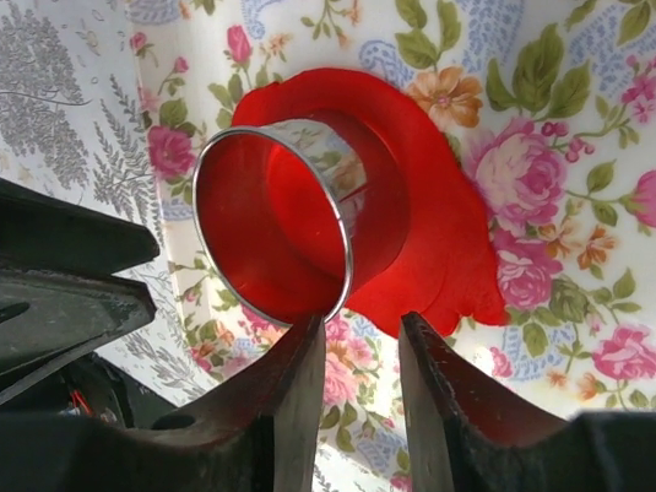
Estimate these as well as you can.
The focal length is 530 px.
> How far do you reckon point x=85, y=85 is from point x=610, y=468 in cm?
31
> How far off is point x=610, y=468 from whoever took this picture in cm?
3
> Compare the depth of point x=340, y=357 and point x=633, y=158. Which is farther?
point x=340, y=357
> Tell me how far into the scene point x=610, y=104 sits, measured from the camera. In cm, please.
13
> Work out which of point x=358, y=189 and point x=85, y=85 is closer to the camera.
point x=358, y=189
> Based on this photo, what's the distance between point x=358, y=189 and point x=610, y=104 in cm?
7
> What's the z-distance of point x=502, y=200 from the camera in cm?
16
